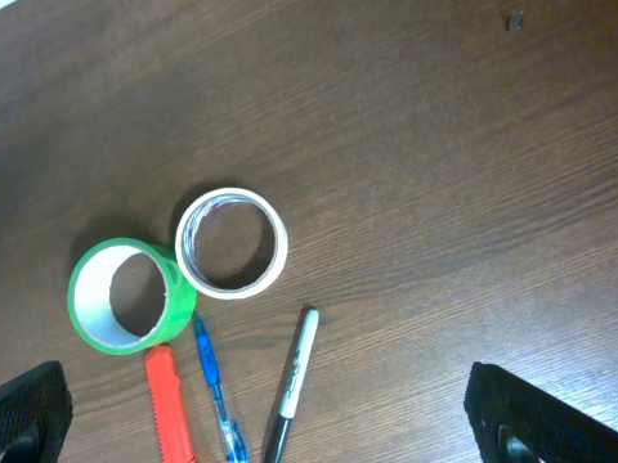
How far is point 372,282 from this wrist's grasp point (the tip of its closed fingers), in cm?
25.7

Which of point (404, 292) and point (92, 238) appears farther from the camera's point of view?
point (92, 238)

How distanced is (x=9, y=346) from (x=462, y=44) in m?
0.486

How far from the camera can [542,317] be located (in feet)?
1.086

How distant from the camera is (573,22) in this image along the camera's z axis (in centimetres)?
35.6

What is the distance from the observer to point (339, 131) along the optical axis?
0.362 meters

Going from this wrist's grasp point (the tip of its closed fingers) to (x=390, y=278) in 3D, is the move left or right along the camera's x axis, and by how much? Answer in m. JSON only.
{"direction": "right", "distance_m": 0.074}

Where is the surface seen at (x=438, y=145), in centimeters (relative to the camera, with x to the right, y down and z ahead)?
(10.5, -7.0, 35.3)

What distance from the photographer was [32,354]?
360mm

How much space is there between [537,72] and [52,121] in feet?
1.440

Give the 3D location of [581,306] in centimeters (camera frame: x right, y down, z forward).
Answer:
(20.3, 5.6, 33.0)

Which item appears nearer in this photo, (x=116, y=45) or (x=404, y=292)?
(x=404, y=292)

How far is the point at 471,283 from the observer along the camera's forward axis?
338 millimetres

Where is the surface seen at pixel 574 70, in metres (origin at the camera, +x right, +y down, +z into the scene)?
(0.212, -0.130, 0.352)

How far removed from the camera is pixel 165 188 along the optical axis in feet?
1.210

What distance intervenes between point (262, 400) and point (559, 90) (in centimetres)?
34.7

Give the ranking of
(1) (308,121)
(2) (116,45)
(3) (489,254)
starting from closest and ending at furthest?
(3) (489,254) → (1) (308,121) → (2) (116,45)

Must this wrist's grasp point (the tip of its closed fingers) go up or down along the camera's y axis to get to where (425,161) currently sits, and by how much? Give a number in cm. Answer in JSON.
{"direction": "up", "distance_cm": 9.2}

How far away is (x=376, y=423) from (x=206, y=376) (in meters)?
0.140

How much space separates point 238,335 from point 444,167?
0.219 metres

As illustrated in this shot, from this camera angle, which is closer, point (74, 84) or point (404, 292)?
point (404, 292)

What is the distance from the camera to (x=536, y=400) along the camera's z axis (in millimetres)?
78

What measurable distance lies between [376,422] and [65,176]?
0.353 m

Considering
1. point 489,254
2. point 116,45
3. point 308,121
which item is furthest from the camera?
point 116,45

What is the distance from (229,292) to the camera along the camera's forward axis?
1.075ft

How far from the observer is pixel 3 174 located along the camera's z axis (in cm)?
38.5

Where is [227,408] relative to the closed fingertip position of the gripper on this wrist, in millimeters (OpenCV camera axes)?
(-59, 112, 246)
